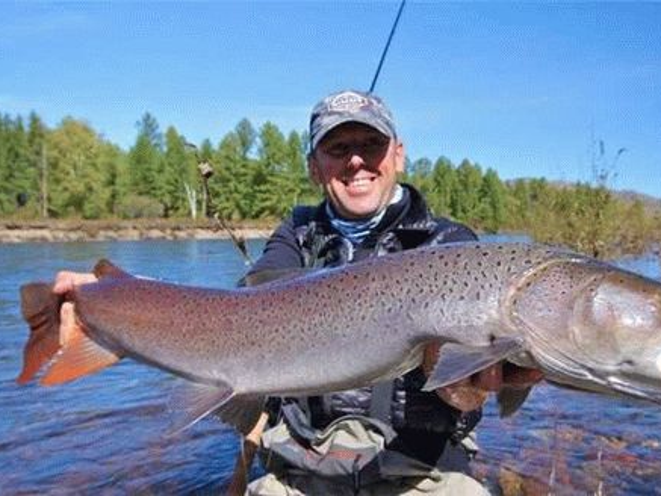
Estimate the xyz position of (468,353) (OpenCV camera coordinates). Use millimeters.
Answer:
(467, 357, 2410)

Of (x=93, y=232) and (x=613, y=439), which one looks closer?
(x=613, y=439)

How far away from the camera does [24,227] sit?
54147 millimetres

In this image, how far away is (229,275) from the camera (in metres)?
21.4

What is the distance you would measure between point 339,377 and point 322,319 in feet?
0.76

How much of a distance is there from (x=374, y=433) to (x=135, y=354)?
1.15 m

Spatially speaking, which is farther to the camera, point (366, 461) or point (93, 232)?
point (93, 232)

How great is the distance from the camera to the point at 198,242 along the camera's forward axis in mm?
51378

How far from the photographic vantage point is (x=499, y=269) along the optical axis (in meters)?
2.56

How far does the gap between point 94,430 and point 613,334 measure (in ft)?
19.7

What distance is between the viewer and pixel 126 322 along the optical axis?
131 inches

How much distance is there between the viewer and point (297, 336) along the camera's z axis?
283 centimetres

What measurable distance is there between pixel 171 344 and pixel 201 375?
0.21 metres

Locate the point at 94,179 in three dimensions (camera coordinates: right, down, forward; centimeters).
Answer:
(-2257, -660, 7018)

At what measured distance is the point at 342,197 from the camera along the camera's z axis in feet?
11.9

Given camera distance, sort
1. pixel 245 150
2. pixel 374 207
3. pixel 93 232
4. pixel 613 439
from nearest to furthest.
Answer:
pixel 374 207 → pixel 613 439 → pixel 93 232 → pixel 245 150

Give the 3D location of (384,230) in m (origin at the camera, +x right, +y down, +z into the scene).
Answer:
(0.27, -0.09, 3.56)

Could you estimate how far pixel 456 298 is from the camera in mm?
2541

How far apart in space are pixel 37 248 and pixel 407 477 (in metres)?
41.4

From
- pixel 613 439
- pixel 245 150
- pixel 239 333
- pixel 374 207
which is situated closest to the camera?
pixel 239 333

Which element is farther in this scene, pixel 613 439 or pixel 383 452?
pixel 613 439

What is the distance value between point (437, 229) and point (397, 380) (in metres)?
0.79

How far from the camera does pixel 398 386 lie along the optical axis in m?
3.19
